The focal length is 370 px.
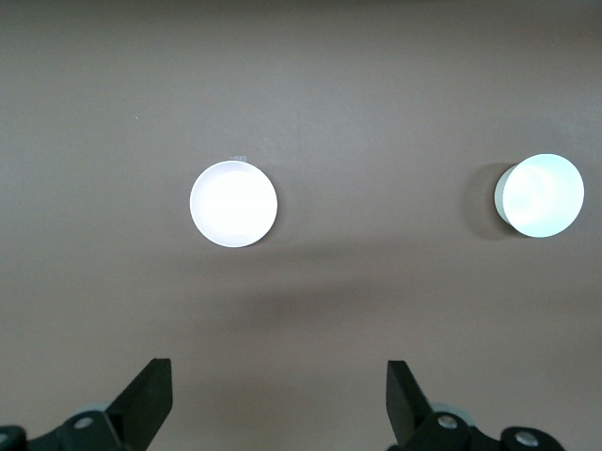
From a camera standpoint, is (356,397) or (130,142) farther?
(356,397)

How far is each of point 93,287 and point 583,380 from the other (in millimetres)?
793

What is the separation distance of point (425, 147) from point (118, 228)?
1.556ft

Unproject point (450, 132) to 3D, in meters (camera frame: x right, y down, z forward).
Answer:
(0.218, -0.146, 0.541)

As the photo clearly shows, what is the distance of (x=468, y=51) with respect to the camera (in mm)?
529

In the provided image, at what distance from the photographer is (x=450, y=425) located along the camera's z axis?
0.101m

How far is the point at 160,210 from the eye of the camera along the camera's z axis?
21.29 inches

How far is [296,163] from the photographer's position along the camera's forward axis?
0.540 m

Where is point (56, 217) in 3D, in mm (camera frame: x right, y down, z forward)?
(-366, -18, 535)

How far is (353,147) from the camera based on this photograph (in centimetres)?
54.0

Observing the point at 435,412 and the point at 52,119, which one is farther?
the point at 52,119

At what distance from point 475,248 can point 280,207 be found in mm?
306

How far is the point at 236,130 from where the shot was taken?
0.533m

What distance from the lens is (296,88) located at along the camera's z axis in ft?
1.733

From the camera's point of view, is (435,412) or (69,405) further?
(69,405)

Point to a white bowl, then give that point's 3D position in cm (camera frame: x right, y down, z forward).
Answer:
[539,196], at (35.5, -4.9, 54.5)

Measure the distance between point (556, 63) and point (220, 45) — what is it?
1.618 feet

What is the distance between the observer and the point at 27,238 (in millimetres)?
537
